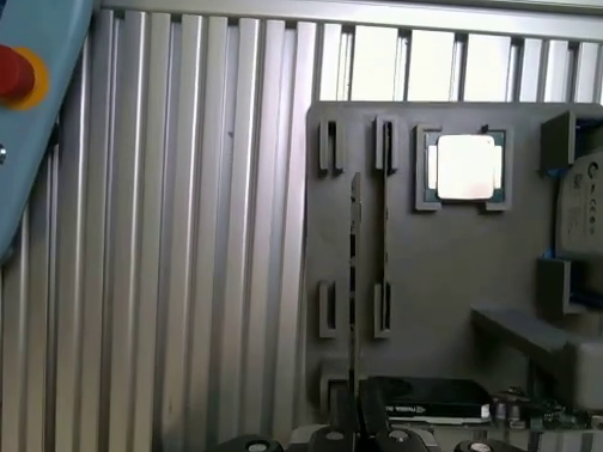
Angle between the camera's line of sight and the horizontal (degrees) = 88
